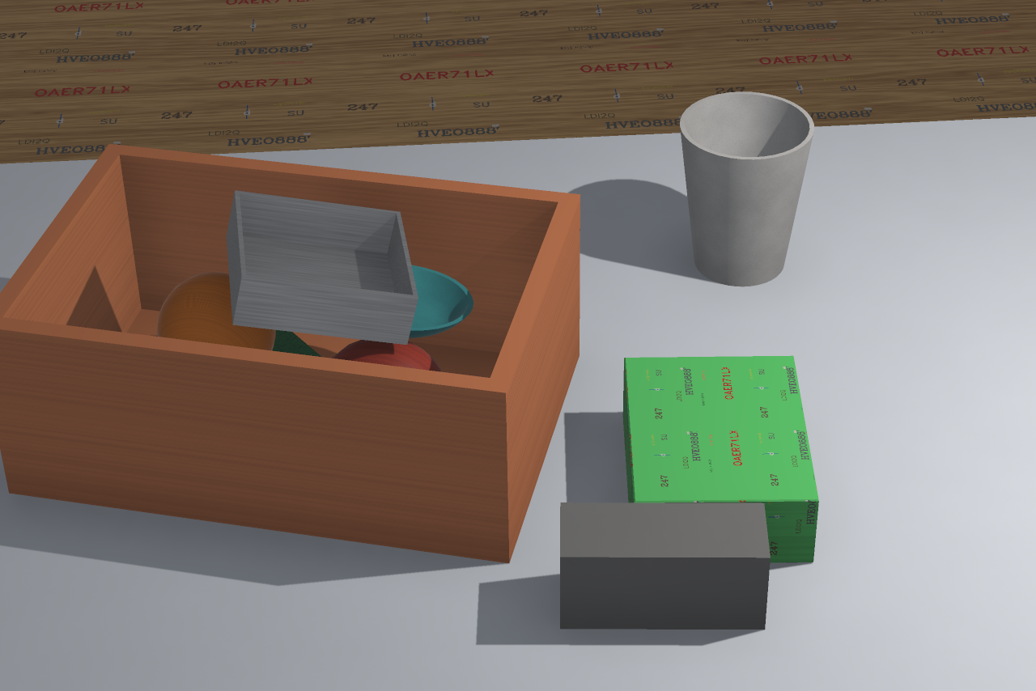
range to the box at (723, 441) = 1.21 meters
the cup at (743, 189) to the block at (664, 565) dist = 0.32 meters
depth gap the surface at (34, 222) vs the tray at (320, 269) = 0.23 meters
lens-to-block at (664, 565) distance = 1.13 meters
